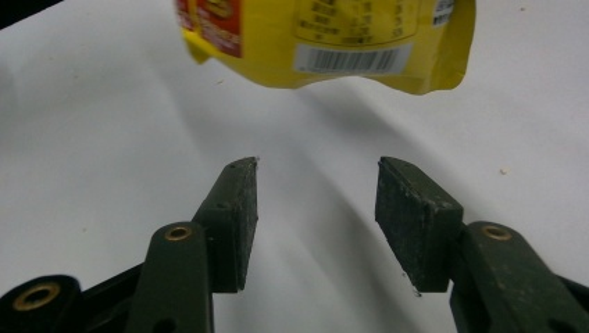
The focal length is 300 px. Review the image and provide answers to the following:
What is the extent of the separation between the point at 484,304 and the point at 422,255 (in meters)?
0.016

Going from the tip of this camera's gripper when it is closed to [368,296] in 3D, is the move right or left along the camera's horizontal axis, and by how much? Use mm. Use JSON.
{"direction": "right", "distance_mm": 19}

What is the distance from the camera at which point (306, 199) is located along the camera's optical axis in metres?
0.139

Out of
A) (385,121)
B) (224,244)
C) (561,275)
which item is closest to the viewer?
(224,244)

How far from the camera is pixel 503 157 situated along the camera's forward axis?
5.17 inches

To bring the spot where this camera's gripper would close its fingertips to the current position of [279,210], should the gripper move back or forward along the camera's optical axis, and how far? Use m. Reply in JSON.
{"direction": "forward", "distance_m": 0.026}

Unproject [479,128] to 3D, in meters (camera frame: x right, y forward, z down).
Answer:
(0.088, 0.141, -0.018)

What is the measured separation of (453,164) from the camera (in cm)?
13.4

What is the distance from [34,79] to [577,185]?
0.343 m

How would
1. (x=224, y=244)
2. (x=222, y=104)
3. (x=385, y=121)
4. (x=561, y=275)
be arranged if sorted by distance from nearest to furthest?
(x=224, y=244) < (x=561, y=275) < (x=385, y=121) < (x=222, y=104)

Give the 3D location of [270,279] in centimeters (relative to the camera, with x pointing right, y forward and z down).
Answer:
(-0.9, 12.2, 4.6)

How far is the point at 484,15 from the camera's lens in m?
0.183

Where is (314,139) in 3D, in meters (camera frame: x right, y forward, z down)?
(0.011, 0.156, -0.014)

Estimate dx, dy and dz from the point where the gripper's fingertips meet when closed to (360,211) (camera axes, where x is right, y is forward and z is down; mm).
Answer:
(20, 18, 11)

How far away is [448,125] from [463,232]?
0.302 feet

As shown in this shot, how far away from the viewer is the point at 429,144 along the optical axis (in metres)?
0.142

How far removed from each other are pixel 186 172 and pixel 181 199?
0.051ft

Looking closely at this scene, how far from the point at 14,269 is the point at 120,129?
0.089 meters

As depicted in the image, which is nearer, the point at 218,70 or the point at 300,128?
the point at 300,128

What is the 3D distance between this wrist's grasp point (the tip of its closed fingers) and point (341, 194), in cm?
2.7

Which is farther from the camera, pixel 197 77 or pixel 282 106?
pixel 197 77

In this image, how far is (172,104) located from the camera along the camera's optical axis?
0.191m

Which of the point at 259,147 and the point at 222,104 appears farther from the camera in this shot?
the point at 222,104

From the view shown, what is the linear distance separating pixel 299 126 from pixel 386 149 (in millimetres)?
47

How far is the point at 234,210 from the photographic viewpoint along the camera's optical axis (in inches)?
2.87

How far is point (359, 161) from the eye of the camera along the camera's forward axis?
0.472ft

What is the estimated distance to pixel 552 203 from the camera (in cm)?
11.7
